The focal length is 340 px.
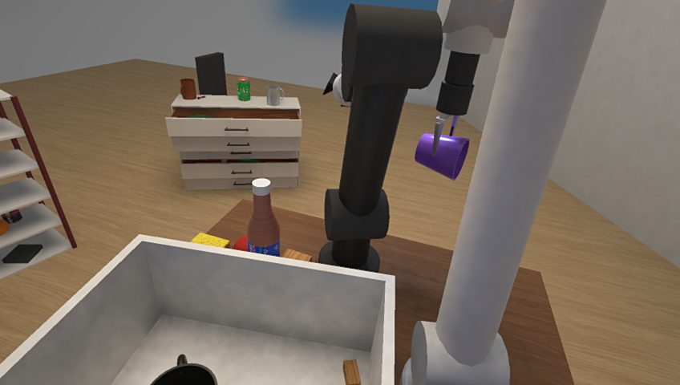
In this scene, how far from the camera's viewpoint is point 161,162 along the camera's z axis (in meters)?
2.61

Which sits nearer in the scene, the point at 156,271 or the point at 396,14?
the point at 396,14

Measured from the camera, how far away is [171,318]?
23.64 inches

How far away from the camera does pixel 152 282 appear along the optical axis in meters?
0.56

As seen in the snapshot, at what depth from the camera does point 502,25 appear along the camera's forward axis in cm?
50.9

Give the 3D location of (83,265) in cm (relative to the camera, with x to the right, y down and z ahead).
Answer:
(-124.4, 35.2, 165.7)

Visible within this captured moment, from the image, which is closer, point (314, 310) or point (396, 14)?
point (396, 14)

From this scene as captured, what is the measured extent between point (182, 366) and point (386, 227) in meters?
0.39

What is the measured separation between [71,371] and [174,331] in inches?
6.52

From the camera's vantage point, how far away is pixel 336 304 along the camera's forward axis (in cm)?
53.0

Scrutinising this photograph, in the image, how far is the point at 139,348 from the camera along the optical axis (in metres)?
0.55

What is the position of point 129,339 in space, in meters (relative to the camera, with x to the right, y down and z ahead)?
(-0.324, 0.227, 0.526)

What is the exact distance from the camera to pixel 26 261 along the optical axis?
1.62 m

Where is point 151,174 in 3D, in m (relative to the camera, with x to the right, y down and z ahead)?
(-1.347, -0.129, 2.445)

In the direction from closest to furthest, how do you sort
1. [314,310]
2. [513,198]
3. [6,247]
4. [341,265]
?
[513,198] < [314,310] < [341,265] < [6,247]

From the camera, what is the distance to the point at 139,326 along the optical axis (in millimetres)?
547

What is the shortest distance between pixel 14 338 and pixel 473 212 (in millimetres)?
1761

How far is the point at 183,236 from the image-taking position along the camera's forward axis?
1.90 meters

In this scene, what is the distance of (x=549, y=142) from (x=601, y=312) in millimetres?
1835

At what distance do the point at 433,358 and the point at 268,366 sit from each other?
0.27 m

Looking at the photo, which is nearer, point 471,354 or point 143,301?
point 471,354

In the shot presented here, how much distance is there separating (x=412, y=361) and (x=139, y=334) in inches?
17.02

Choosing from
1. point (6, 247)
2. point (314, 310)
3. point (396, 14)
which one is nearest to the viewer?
point (396, 14)
